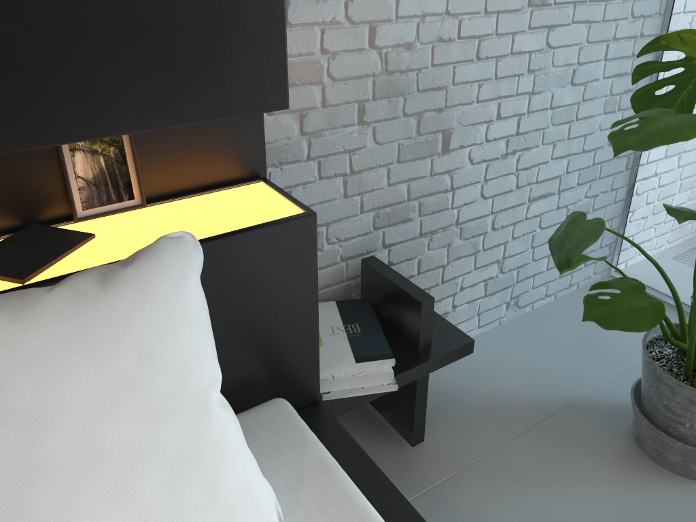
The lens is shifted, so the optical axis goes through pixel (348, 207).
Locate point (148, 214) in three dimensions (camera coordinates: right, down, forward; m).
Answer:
(-0.36, 0.01, 1.08)

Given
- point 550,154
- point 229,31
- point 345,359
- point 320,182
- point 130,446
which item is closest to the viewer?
point 130,446

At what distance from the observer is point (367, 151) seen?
1.49 meters

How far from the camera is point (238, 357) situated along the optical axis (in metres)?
1.10

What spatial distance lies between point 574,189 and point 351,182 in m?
0.95

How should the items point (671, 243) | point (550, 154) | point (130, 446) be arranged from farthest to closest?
point (671, 243)
point (550, 154)
point (130, 446)

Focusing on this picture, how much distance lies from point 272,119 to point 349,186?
29cm

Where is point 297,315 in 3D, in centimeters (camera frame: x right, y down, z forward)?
(-10, 21, 115)

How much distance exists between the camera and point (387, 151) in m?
1.53

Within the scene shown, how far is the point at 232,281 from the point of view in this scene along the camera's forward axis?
104cm

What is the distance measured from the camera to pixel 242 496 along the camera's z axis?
793mm

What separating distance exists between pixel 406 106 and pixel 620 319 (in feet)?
2.38

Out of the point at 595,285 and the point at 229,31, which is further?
the point at 595,285

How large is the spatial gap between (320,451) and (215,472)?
10.9 inches

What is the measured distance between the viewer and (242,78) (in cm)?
104

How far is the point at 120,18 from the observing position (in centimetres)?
90

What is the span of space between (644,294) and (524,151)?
0.54m

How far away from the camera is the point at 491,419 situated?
1.68m

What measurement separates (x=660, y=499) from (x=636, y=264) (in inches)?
41.3

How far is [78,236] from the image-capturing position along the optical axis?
983mm

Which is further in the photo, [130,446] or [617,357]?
[617,357]

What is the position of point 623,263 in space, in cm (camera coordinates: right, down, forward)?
(108, 22, 235)
